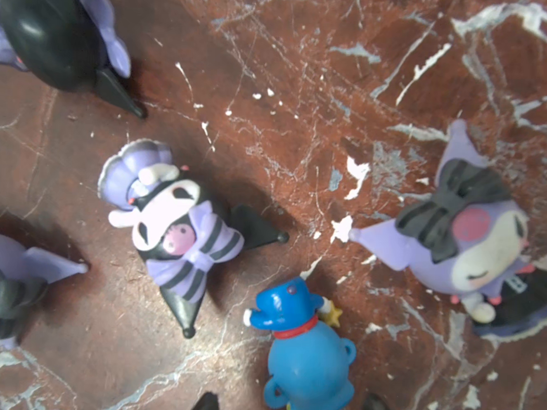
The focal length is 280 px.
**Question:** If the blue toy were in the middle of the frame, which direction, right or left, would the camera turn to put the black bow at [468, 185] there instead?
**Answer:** right

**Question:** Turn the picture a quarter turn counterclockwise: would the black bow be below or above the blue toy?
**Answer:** above

